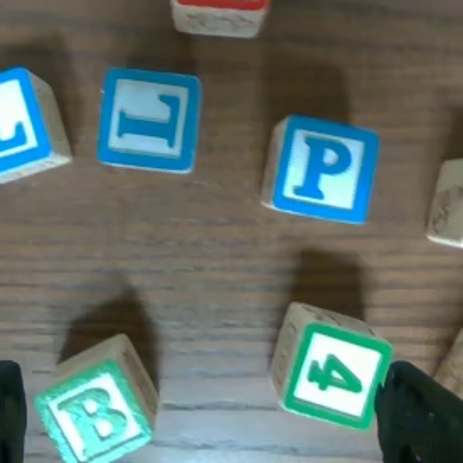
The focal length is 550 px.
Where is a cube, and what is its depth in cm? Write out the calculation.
Pixel: (98, 401)
Opposite edges: (47, 431), (149, 380)
Apparent size = sqrt((149 - 47)^2 + (431 - 380)^2) = 114 px
True size ≈ 3.7 cm
Distance = focal length * true size / apparent size = 550 * 3.7 / 114 = 17.9 cm
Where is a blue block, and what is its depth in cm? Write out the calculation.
Pixel: (150, 110)
Opposite edges: (102, 115), (198, 125)
Apparent size = sqrt((198 - 102)^2 + (125 - 115)^2) = 97 px
True size ≈ 3.0 cm
Distance = focal length * true size / apparent size = 550 * 3.0 / 97 = 17.0 cm
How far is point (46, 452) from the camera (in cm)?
20.4
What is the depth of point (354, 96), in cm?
20.2
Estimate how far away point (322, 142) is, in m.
0.17
